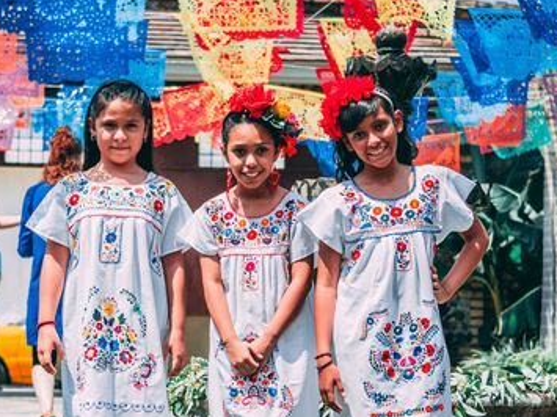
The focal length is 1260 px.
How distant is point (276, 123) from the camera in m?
4.02

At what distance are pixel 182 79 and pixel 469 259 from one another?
26.6 feet

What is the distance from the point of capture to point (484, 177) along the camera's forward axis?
40.4 ft

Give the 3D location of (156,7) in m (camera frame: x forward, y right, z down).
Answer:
(13.76, -1.33, -2.19)

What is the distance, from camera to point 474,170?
1234cm

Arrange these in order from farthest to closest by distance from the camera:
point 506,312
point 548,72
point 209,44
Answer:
point 506,312 → point 548,72 → point 209,44

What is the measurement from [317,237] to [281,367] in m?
0.42

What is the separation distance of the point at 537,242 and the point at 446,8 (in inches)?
227

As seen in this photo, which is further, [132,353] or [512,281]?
[512,281]

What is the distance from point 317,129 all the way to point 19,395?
5925mm

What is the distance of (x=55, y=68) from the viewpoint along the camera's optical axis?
597 cm

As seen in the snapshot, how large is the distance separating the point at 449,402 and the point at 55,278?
130 cm

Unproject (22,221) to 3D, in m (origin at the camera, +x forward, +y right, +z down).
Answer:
(6.74, -1.37, 0.07)

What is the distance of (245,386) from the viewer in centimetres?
385

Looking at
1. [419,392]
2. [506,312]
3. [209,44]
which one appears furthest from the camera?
[506,312]

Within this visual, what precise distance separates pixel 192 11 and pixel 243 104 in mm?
2070

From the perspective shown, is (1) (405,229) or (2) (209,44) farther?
(2) (209,44)

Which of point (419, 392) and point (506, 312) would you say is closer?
point (419, 392)

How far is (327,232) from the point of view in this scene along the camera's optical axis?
149 inches

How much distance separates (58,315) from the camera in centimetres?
587

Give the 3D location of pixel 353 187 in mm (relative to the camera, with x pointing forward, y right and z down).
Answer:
(3878, 232, -65)

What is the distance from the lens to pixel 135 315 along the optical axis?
3.88 meters

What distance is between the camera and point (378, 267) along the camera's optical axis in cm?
375
